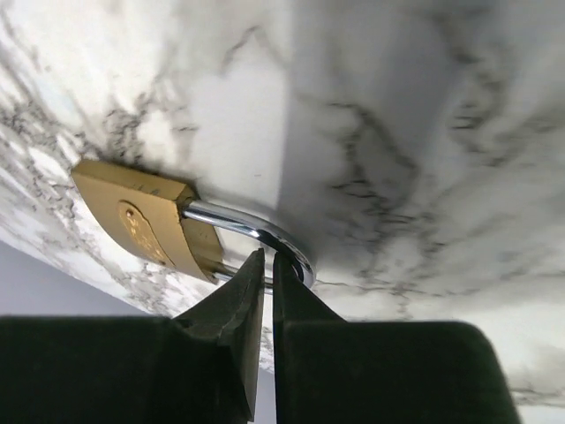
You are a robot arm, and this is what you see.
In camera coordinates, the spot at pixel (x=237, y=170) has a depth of 11.4 cm.
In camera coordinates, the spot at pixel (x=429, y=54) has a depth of 6.2 cm.
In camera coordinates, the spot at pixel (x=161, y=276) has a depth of 26.1 cm.
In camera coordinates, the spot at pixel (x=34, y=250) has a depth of 39.5 cm.
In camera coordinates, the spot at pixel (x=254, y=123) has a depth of 9.4 cm.
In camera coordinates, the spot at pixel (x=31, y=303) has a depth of 46.2 cm.
